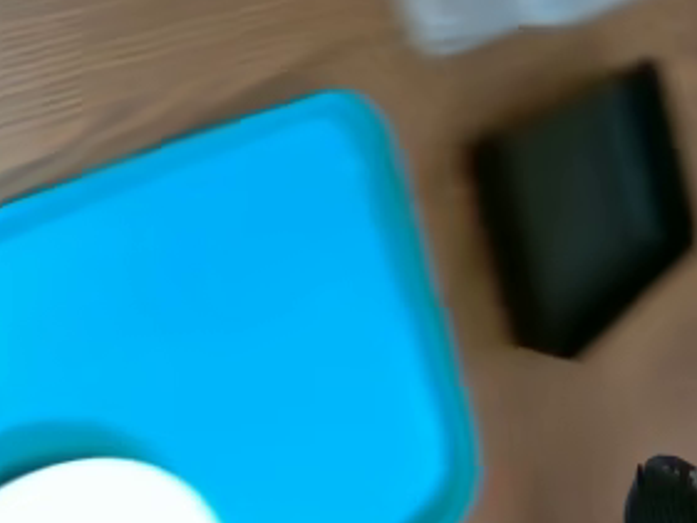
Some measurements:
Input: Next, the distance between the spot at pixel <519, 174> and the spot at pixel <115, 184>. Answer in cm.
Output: roughly 32.8 cm
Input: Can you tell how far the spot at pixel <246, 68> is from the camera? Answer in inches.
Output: roughly 18.6 in
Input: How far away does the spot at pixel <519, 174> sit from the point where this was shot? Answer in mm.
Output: roughly 619 mm
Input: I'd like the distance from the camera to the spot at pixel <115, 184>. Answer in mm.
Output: roughly 403 mm
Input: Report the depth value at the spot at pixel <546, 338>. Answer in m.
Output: roughly 0.634 m
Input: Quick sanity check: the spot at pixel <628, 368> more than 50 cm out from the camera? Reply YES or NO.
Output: YES
